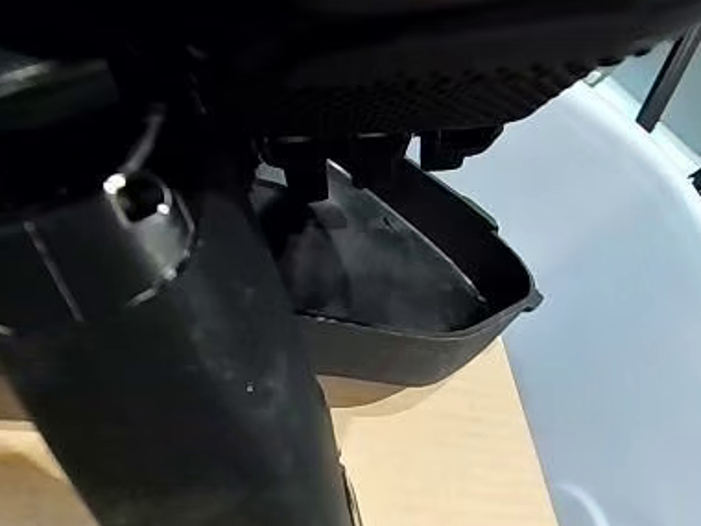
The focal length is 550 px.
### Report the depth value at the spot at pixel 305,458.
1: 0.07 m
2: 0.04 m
1

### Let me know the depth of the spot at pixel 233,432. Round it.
0.07 m

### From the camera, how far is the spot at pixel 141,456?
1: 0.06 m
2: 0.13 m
1

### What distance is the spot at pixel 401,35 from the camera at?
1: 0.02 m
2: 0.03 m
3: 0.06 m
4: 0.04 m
3

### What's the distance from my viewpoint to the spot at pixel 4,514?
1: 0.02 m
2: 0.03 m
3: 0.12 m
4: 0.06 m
3

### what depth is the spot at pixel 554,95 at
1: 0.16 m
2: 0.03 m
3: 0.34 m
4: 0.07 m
4

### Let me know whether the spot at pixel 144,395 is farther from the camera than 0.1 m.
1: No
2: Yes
1

